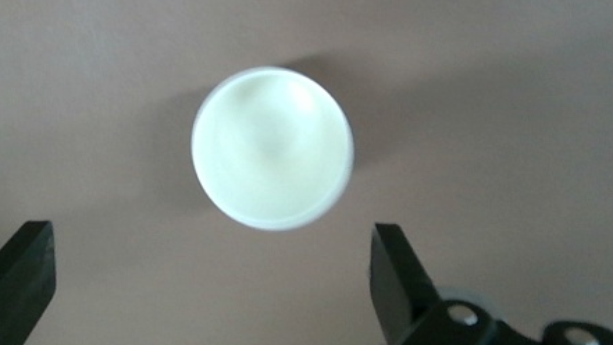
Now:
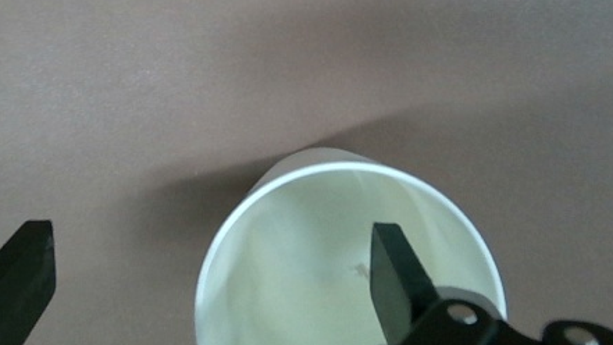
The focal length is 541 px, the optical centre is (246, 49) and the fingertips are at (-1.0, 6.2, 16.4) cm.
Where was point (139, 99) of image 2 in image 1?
[157, 40]
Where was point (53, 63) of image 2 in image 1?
[103, 16]
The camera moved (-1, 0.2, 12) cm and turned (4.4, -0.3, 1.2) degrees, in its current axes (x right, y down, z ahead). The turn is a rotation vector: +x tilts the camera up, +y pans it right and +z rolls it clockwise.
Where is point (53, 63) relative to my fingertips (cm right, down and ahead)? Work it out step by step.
Match in image 1: (103, 16)
Lens distortion: small
Corrected for the turn = (103, 16) rotated by (-4.4, 0.3, -1.2) degrees = (106, 61)
Disparity in x = 106 - 53 = 53 px
Pixels from centre = 106 - 246 = -140 px
Depth = (focal length * move right - pixels from centre * move ahead) / disparity = (541 * (-1) - (-140) * 12) / 53 = (-541 - (-1680)) / 53 = 1139 / 53 = 21.5 cm
Right of the camera = (x - centre x) * depth / focal length = (53 - 246) * 21.5 / 541 = -7.7 cm
Down from the camera = (y - centre y) * depth / focal length = (63 - 49) * 21.5 / 541 = 0.6 cm
From the fingertips = (right, down, depth) - fingertips = (-7.7, 0.6, 21.5) - (-1.0, 6.2, 16.4) = (-6.7, -5.6, 5.1) cm
Between the fingers? no
